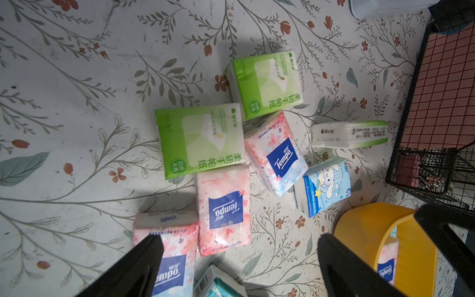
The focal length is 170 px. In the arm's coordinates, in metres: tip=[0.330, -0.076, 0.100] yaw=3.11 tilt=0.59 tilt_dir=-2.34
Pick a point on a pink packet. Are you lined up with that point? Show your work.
Pink packet: at (223, 209)
Spot straight below the gripper: (211, 207)
Error right in the image ≈ 0.011 m
Error up in the image ≈ -0.004 m
Image right, in the arm's axes = (cos(yaw), sin(yaw)) = (cos(3.11), sin(3.11)) = (-1.000, 0.032)
Image up, in the arm's axes = (-sin(yaw), cos(yaw)) = (-0.032, -1.000)
Move = error right · image right + error up · image up = 0.011 · (-1.000, 0.032) + (-0.004) · (-0.032, -1.000) = (-0.011, 0.004) m
New position = tip + move = (0.330, -0.076) + (-0.011, 0.004) = (0.319, -0.072) m
Distance to move = √((-0.011)² + 0.004²) = 0.012 m
Lined up (within 0.02 m)? 0.012 < 0.02, so yes
